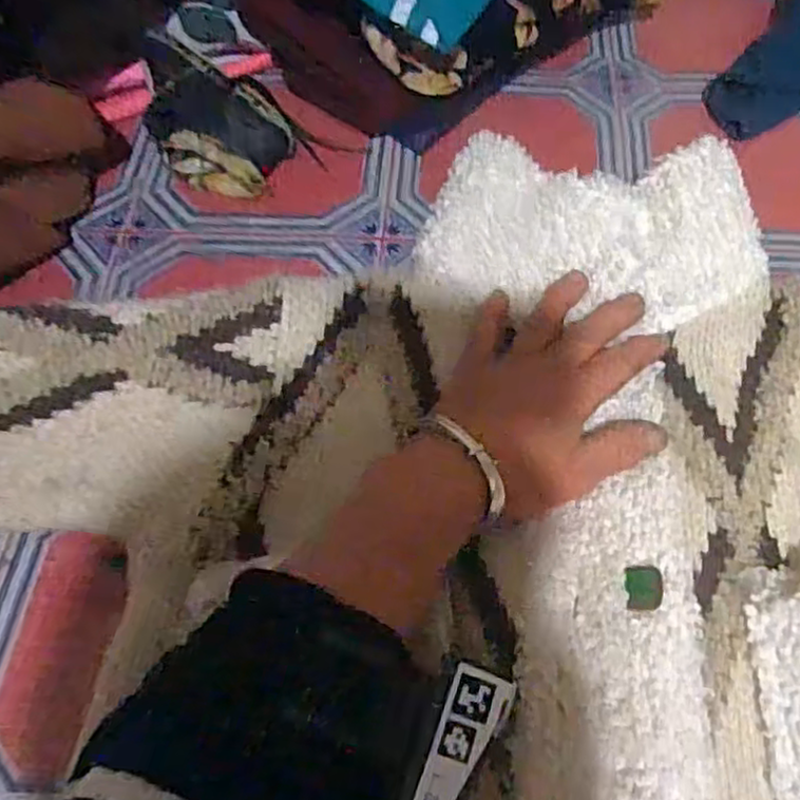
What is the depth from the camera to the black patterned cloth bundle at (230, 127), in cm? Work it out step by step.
Edge pixels: (147, 67), (298, 142)
Actual size across the view: about 11.0 cm
Size in pixels = sqrt((298 - 147)^2 + (142 - 67)^2) = 169 px
Focal length: about 740 px
Depth = focal length * actual size / size in pixels = 740 * 11.0 / 169 = 48.2 cm
